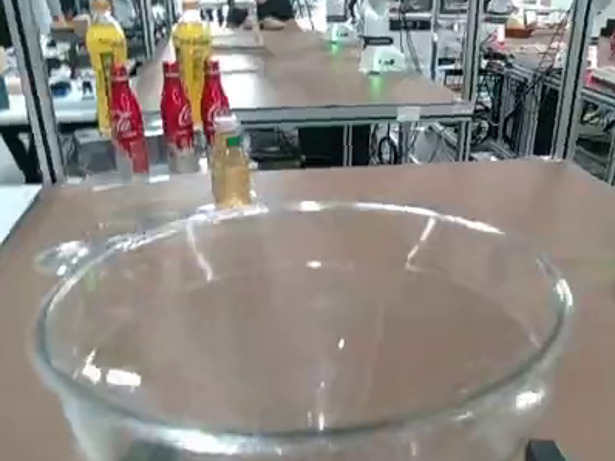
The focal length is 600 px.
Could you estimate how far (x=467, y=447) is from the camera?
9.9cm

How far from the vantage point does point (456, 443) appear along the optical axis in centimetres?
9.8

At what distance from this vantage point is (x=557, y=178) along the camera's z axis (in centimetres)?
128.3

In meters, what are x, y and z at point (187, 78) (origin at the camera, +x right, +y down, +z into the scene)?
(-0.207, -0.267, 1.097)

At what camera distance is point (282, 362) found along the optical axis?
185 mm

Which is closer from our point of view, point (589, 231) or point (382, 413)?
point (382, 413)

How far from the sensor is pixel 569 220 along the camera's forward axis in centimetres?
107.4

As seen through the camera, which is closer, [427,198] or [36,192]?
[427,198]

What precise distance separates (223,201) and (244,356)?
3.118 ft

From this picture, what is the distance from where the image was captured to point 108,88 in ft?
3.548

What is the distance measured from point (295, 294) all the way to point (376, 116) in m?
1.741

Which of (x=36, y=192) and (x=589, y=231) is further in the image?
(x=36, y=192)

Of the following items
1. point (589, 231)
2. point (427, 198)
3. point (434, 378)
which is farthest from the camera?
point (427, 198)

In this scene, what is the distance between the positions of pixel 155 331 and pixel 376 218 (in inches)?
2.95

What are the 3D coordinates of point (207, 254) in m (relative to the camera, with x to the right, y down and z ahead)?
(-0.029, 0.007, 0.186)

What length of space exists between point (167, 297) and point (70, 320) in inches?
1.50

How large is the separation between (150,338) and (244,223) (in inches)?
1.80

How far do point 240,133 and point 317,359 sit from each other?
94.1 cm

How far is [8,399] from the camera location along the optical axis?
2.237 ft

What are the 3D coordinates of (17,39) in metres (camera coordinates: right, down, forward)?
(-0.566, -0.376, 1.270)

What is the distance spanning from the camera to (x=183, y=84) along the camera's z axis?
1.103 metres

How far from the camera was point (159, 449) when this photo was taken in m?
0.096

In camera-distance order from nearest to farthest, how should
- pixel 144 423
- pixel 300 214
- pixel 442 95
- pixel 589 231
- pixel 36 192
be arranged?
pixel 144 423, pixel 300 214, pixel 589 231, pixel 36 192, pixel 442 95
